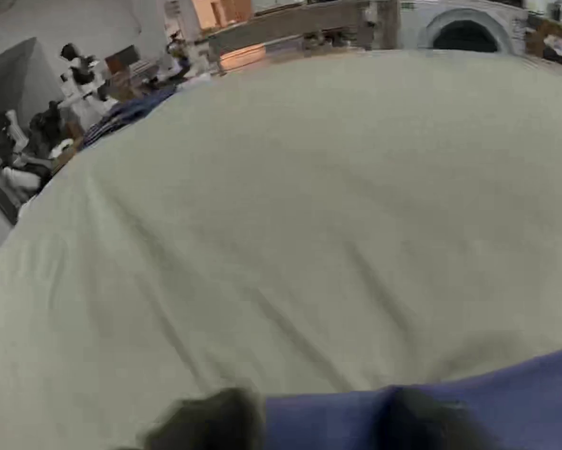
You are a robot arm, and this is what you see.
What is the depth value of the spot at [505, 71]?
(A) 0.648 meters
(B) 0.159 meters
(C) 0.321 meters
(C)
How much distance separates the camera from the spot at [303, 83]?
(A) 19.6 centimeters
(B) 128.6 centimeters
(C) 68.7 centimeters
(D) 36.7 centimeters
(D)
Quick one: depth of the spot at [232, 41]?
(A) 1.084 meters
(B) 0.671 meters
(A)
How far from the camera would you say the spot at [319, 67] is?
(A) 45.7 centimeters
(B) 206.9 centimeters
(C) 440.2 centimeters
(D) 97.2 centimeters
(A)
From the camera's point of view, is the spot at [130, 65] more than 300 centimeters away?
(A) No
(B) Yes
(B)
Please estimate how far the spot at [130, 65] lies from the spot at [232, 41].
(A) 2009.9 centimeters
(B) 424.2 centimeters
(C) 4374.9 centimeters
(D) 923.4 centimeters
(B)
